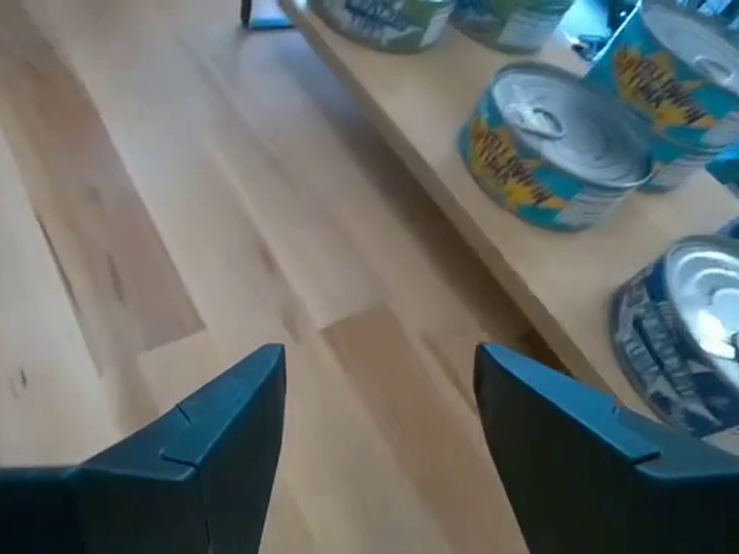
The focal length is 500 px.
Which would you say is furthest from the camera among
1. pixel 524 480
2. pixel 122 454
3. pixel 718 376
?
pixel 718 376

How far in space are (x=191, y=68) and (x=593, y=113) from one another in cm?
22.4

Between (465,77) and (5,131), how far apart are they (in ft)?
0.798

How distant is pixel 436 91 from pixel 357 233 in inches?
3.60

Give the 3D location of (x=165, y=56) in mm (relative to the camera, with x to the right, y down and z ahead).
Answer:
(-122, -132, 290)

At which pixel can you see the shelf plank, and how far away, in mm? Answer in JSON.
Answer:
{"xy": [456, 200], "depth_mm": 233}

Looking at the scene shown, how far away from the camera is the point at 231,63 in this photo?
0.306 m

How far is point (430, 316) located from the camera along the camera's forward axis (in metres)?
0.246

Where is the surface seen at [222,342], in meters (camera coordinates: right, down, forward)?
(-0.061, 0.027, 0.202)

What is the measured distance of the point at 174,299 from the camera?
20.5 cm

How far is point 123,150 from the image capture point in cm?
24.1

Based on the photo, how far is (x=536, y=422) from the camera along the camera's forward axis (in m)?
0.081

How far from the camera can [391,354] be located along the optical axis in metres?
0.226

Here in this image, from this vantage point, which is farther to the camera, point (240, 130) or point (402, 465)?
point (240, 130)

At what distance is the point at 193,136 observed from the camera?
0.855 feet

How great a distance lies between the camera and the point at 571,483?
7.2 centimetres

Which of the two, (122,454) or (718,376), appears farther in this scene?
(718,376)

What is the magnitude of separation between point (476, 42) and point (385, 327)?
0.681ft
